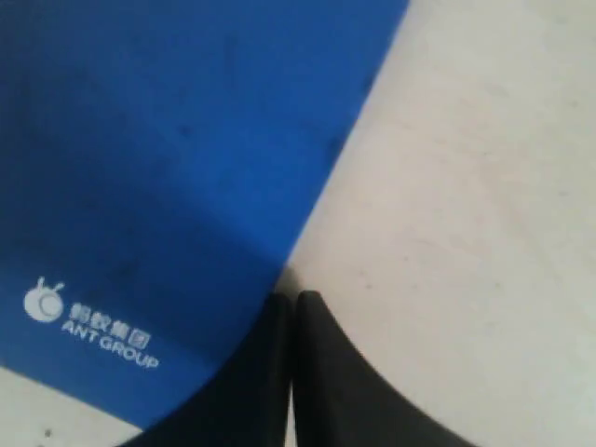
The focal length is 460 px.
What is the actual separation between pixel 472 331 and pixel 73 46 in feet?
0.39

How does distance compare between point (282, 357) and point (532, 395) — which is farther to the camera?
point (532, 395)

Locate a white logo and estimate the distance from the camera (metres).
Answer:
(94,321), 0.113 metres

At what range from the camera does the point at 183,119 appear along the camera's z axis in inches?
4.22

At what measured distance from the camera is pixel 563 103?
4.29 inches

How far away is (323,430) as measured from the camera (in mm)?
63

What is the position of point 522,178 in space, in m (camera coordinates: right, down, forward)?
(0.055, -0.006, 0.113)

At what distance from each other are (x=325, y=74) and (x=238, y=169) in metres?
0.03

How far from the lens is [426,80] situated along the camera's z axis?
10.9cm

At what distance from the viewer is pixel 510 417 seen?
12.5cm

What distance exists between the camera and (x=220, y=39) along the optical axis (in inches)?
4.09

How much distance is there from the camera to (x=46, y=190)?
0.11 meters

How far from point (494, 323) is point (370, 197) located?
47mm

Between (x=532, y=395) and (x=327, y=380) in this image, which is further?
(x=532, y=395)

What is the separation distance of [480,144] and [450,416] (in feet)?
0.24

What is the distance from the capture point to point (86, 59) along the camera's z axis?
0.341ft

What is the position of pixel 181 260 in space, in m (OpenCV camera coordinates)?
(-0.028, 0.014, 0.113)
